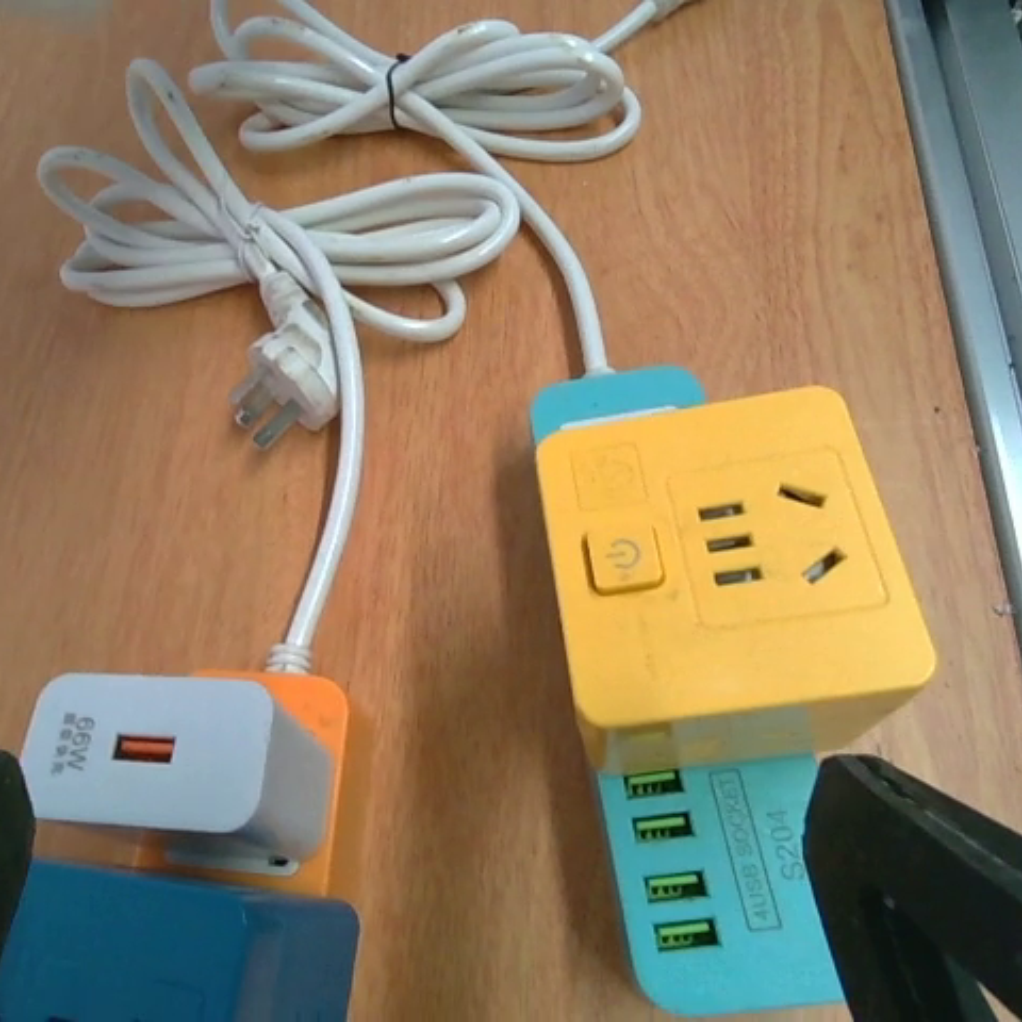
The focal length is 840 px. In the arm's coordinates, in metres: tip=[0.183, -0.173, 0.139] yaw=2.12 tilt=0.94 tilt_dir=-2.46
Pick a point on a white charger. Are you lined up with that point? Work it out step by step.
White charger: at (194, 756)
Where the gripper would land if lowered straight down: (512, 874)
Gap right in the image ~ -0.053 m
Gap up in the image ~ 0.015 m
Image right, in the arm's axes = (cos(yaw), sin(yaw)) = (cos(2.12), sin(2.12)) = (-0.522, 0.853)
Image up, in the arm's axes = (-sin(yaw), cos(yaw)) = (-0.853, -0.522)
Move = gap right * image right + gap up * image up = -0.053 * (-0.522, 0.853) + 0.015 * (-0.853, -0.522) = (0.015, -0.053) m
Target = tip + move = (0.183, -0.173) + (0.015, -0.053) = (0.198, -0.226) m
Distance to move = sqrt(0.015**2 + (-0.053)**2) = 0.055 m
Lined up (within 0.02 m)? 0.055 >= 0.02, so no
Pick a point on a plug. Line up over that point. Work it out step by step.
Plug: at (294, 373)
Where the gripper would land if lowered straight down: (512, 874)
Gap right in the image ~ -0.059 m
Gap up in the image ~ 0.139 m
Image right, in the arm's axes = (cos(yaw), sin(yaw)) = (cos(2.12), sin(2.12)) = (-0.522, 0.853)
Image up, in the arm's axes = (-sin(yaw), cos(yaw)) = (-0.853, -0.522)
Move = gap right * image right + gap up * image up = -0.059 * (-0.522, 0.853) + 0.139 * (-0.853, -0.522) = (-0.088, -0.123) m
Target = tip + move = (0.183, -0.173) + (-0.088, -0.123) = (0.095, -0.296) m
Distance to move = sqrt((-0.088)**2 + (-0.123)**2) = 0.151 m
Lined up already (within 0.02 m)? 0.151 >= 0.02, so no
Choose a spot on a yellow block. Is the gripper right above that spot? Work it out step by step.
Yellow block: at (744, 622)
Where the gripper would land if lowered straight down: (512, 874)
Gap right in the image ~ 0.048 m
Gap up in the image ~ 0.035 m
Image right, in the arm's axes = (cos(yaw), sin(yaw)) = (cos(2.12), sin(2.12)) = (-0.522, 0.853)
Image up, in the arm's axes = (-sin(yaw), cos(yaw)) = (-0.853, -0.522)
Move = gap right * image right + gap up * image up = 0.048 * (-0.522, 0.853) + 0.035 * (-0.853, -0.522) = (-0.055, 0.023) m
Target = tip + move = (0.183, -0.173) + (-0.055, 0.023) = (0.128, -0.150) m
Distance to move = sqrt((-0.055)**2 + 0.023**2) = 0.060 m
Lined up (within 0.02 m)? 0.060 >= 0.02, so no
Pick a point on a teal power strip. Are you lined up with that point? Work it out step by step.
Teal power strip: at (724, 937)
Where the gripper would land if lowered straight down: (512, 874)
Gap right in the image ~ 0.046 m
Gap up in the image ~ -0.014 m
Image right, in the arm's axes = (cos(yaw), sin(yaw)) = (cos(2.12), sin(2.12)) = (-0.522, 0.853)
Image up, in the arm's axes = (-sin(yaw), cos(yaw)) = (-0.853, -0.522)
Move = gap right * image right + gap up * image up = 0.046 * (-0.522, 0.853) + (-0.014) * (-0.853, -0.522) = (-0.012, 0.047) m
Target = tip + move = (0.183, -0.173) + (-0.012, 0.047) = (0.171, -0.126) m
Distance to move = sqrt((-0.012)**2 + 0.047**2) = 0.049 m
Lined up (within 0.02 m)? 0.049 >= 0.02, so no
